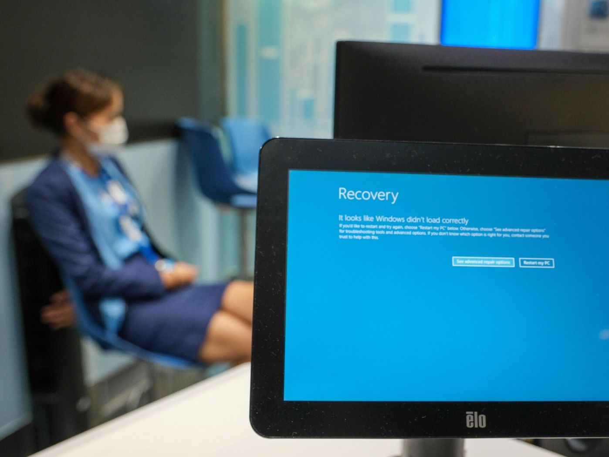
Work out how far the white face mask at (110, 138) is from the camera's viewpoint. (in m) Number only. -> 2.74
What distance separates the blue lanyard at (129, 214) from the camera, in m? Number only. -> 2.78
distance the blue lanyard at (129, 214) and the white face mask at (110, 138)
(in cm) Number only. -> 23
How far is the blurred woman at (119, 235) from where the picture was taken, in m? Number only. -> 2.70
